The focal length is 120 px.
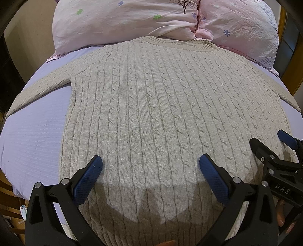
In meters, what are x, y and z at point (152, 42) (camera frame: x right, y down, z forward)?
(0.002, -0.213, 0.252)

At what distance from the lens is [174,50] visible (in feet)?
0.76

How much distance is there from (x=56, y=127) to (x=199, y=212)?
0.22 metres

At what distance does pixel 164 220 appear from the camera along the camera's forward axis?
81mm

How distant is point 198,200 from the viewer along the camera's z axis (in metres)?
0.09

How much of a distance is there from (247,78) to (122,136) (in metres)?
0.30

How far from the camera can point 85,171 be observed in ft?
0.26

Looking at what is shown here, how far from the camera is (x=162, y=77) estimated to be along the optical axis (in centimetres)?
17.5

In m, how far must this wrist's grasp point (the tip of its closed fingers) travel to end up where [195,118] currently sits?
0.07

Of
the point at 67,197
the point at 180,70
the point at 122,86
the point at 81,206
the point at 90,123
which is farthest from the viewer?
the point at 180,70

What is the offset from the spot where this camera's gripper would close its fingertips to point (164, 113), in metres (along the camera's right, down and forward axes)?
(0.016, -0.047, 0.010)

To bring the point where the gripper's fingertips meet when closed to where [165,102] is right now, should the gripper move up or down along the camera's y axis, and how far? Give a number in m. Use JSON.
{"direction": "up", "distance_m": 0.062}

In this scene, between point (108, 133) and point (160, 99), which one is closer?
point (108, 133)

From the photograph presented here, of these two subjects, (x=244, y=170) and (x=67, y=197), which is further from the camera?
(x=244, y=170)

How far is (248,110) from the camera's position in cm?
14.3

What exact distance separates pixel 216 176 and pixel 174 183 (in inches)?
1.67

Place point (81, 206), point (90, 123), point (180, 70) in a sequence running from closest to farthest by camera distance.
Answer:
point (81, 206)
point (90, 123)
point (180, 70)

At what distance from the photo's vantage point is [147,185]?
0.10m

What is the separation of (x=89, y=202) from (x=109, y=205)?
0.02 metres

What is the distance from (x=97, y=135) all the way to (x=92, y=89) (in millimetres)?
84

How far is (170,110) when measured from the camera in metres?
0.14

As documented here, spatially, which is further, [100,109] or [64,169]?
[100,109]

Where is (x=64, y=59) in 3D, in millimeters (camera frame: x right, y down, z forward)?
(-298, -220, 270)

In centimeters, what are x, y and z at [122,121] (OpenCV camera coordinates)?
(-3.5, -0.2, 13.5)

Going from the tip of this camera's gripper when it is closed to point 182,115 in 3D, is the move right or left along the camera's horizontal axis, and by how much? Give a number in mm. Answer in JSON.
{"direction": "right", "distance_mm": 38}

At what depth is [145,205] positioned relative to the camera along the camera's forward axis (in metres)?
0.09

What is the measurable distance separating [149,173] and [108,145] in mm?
54
